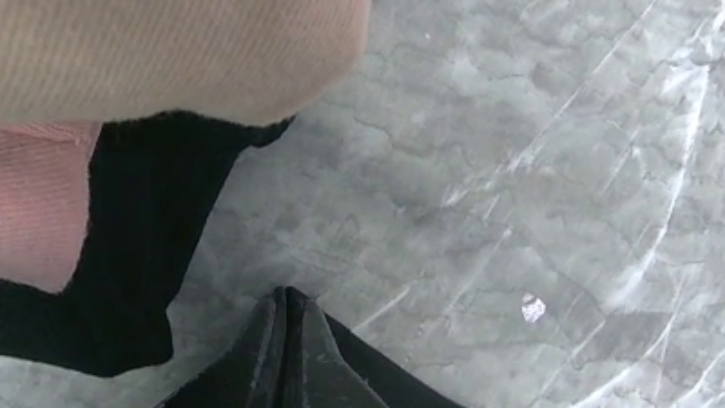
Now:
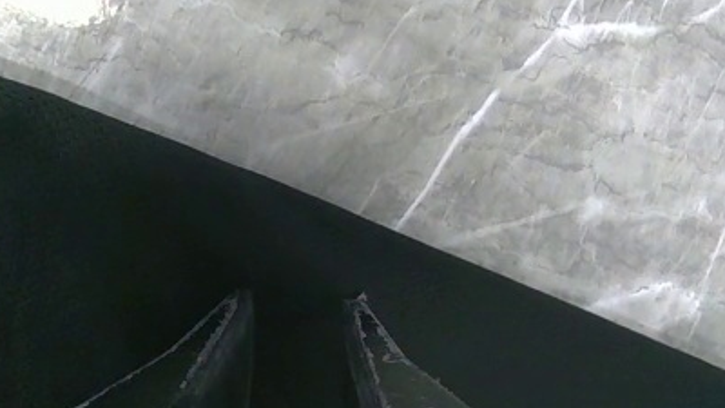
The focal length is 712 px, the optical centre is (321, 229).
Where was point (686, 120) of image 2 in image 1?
out of view
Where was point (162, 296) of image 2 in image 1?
out of view
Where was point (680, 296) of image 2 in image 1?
out of view
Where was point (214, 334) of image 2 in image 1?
on the gripper
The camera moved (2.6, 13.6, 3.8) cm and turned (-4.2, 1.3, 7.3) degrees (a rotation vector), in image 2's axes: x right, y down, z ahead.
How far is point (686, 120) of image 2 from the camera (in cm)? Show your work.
Match in image 1: out of view, so can't triangulate
Depth by eye ≈ 18.4 cm
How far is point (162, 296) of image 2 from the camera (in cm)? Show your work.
Match in image 1: out of view, so can't triangulate
Depth by eye ≈ 14.7 cm
